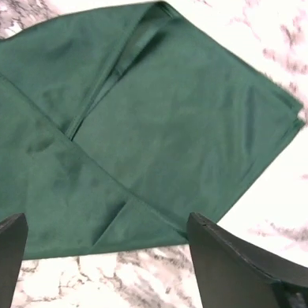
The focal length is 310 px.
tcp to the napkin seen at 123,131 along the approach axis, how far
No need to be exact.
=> Depth-wise, along the approach, the napkin seen at 123,131 lies in front of the fingers by 15 centimeters.
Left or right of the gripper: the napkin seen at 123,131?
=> Horizontally, the napkin seen at 123,131 is offset from the gripper to the right.
